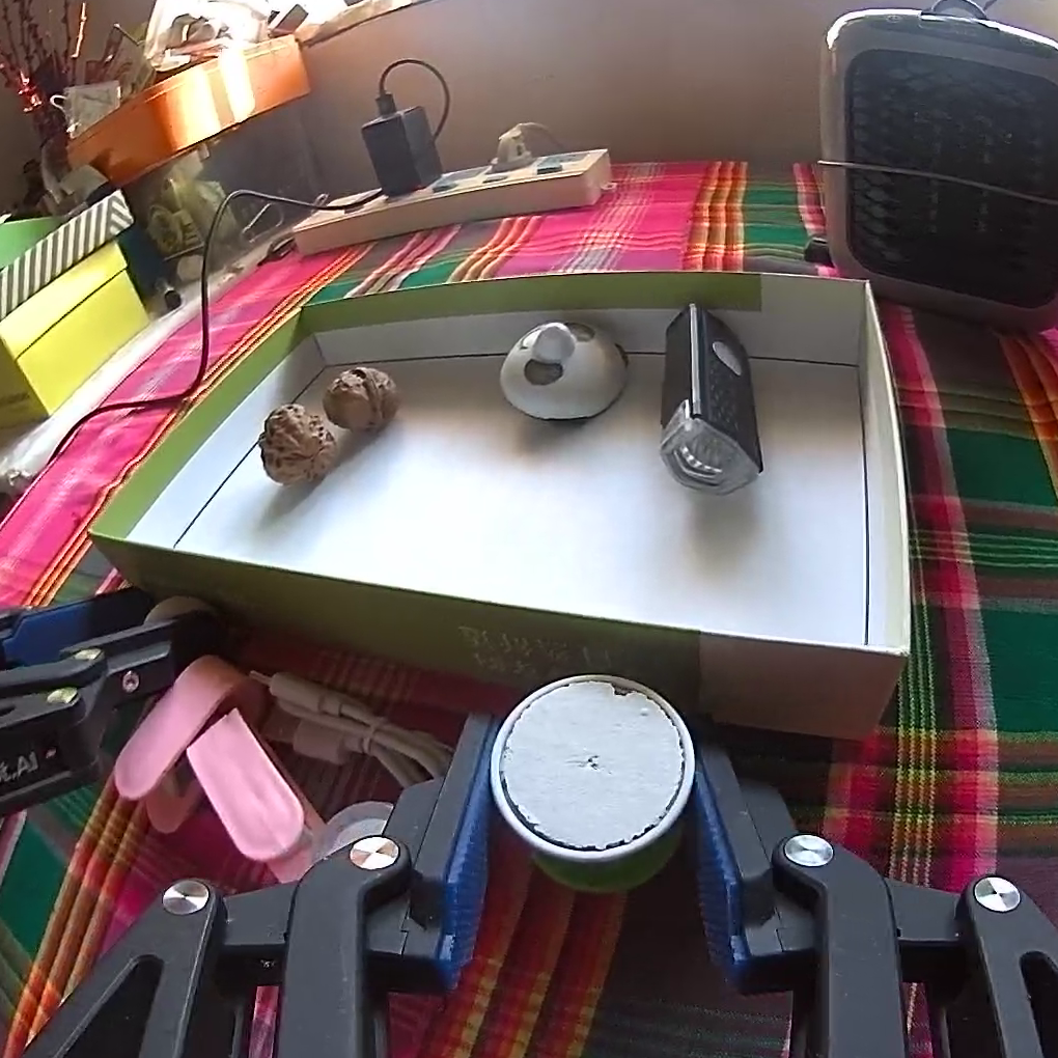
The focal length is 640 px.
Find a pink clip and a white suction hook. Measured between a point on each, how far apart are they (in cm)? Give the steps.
Pink clip: pixel (224, 767), depth ≈ 12.1 cm
White suction hook: pixel (564, 370), depth ≈ 20.2 cm
Offset in the image plane ≈ 13.1 cm
Depth offset = 20.2 − 12.1 = 8.1 cm
Distance = √(offset in the image plane² + depth offset²) = √(13.1² + 8.1²) = 15.4 cm
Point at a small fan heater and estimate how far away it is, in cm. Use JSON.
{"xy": [961, 174], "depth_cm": 17.4}
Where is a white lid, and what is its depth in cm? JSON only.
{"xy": [592, 772], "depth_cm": 10.0}
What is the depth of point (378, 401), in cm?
21.5
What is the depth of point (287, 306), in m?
0.360
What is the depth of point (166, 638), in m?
0.145
